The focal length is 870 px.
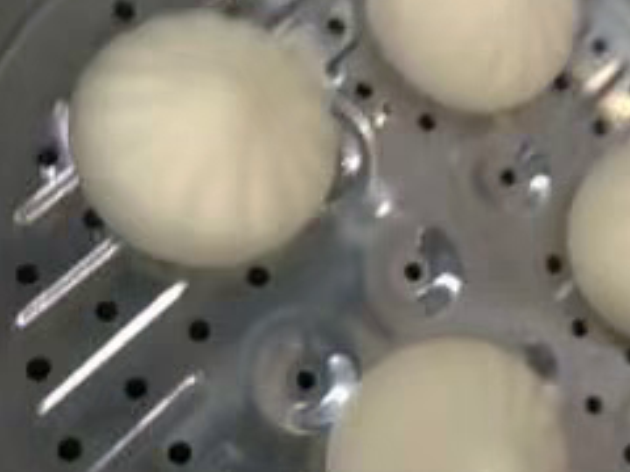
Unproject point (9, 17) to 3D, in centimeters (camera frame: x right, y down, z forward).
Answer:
(-8.4, -6.1, 27.2)

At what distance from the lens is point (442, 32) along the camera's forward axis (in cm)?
28.5

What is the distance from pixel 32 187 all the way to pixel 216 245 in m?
0.058

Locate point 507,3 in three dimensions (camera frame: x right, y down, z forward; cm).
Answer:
(6.2, -7.5, 27.8)

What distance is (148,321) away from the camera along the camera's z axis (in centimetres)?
27.6

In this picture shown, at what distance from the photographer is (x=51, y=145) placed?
0.282m

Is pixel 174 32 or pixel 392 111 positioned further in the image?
pixel 392 111

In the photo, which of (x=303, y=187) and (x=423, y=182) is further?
(x=423, y=182)

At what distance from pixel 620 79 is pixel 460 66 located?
7.4cm

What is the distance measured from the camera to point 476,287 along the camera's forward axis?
0.294 meters

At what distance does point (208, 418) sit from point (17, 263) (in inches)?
2.76

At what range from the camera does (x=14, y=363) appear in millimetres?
263

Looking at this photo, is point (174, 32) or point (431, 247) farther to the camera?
point (431, 247)

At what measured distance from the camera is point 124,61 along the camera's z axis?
0.255 m

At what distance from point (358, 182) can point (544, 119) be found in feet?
0.242

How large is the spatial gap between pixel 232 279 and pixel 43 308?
0.054 meters

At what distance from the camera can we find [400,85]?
30.8 cm

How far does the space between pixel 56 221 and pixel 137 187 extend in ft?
0.123

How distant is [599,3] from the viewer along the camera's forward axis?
31.6cm

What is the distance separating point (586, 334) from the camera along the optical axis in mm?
297

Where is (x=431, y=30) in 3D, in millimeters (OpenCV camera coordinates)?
(39, -67, 286)
